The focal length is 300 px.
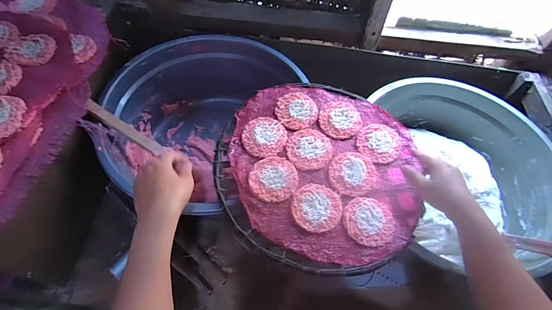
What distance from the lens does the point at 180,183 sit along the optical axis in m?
0.39

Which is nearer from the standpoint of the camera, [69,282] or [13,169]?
[13,169]

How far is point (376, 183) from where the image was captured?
20.14 inches

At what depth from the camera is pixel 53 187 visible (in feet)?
1.64

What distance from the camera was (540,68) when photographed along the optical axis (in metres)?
0.80

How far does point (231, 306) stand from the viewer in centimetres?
56.4

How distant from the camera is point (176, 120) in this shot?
0.77m

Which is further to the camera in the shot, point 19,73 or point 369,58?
point 369,58

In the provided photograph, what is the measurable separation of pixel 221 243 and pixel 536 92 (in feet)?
2.50

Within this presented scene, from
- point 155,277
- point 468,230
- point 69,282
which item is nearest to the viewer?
point 155,277

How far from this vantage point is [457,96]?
66.8cm

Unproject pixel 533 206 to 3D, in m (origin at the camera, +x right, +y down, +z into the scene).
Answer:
(0.511, 0.102, 0.599)

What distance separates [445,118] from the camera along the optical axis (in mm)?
714

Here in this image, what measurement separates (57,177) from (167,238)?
295mm

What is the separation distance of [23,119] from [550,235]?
2.871 feet

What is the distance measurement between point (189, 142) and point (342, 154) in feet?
1.26

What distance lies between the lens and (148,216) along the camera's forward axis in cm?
35.2

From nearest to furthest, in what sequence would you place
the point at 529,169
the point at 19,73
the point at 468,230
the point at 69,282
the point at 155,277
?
the point at 155,277 < the point at 468,230 < the point at 19,73 < the point at 69,282 < the point at 529,169

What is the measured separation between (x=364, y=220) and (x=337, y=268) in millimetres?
87

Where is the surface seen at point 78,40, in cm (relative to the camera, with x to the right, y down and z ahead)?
(-35.2, -20.5, 53.9)

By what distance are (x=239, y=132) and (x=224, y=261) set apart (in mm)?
263

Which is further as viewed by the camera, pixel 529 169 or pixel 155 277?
pixel 529 169

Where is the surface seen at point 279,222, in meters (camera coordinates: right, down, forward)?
(0.005, 0.105, 0.467)
